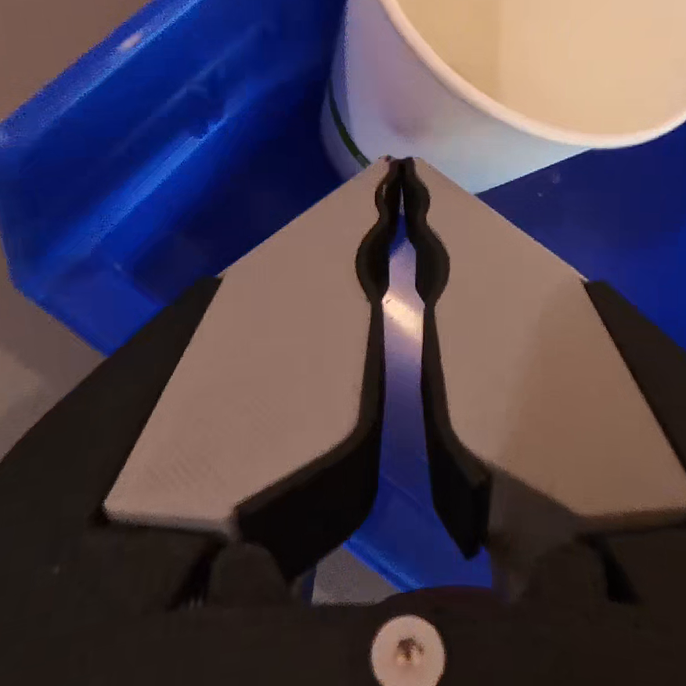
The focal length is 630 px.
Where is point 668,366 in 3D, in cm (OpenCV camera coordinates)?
(4.2, 0.2, 7.9)

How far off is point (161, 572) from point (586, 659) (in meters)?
0.038

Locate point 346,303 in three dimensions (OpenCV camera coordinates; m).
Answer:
(0.001, -0.007, 0.092)

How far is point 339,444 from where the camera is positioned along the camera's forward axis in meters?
0.074

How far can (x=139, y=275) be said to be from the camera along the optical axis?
7.75 inches

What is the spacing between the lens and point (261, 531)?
70mm

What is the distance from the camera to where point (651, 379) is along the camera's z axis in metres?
0.078

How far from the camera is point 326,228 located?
0.347 ft

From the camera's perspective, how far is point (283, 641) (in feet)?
0.186

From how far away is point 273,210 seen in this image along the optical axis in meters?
0.210

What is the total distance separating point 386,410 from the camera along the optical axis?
214 mm

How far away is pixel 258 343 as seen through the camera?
87 millimetres

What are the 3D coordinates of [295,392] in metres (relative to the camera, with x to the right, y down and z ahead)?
(-0.005, 0.005, 0.081)
